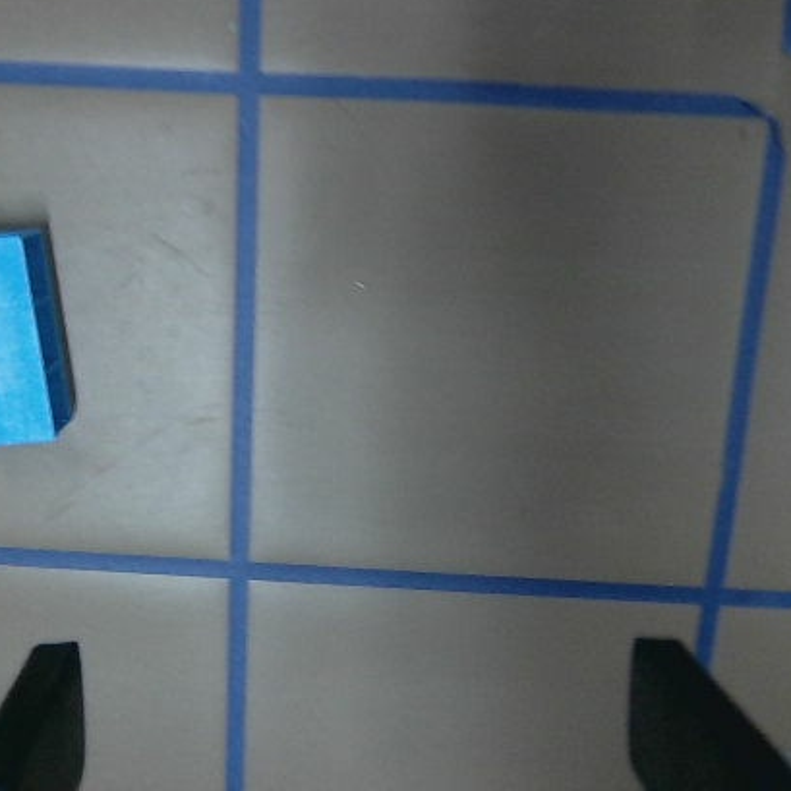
Q1. sideways move needed to align with the light-blue block at (0, 337)?
A1. Left 5.7 inches

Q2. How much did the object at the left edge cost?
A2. Can't tell from the photo.

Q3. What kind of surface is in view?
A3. A grey surface with blue tape lines.

Q4. How deep is the light-blue block at (0, 337) relative to the fingertips, in the gripper's pointing direction?
A4. 9.8 inches

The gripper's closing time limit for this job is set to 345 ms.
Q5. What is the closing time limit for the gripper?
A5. 345 ms

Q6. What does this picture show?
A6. A grey surface marked with a grid of blue tape, with a bright blue block partly in view at the left and two dark gripper fingers at the bottom.

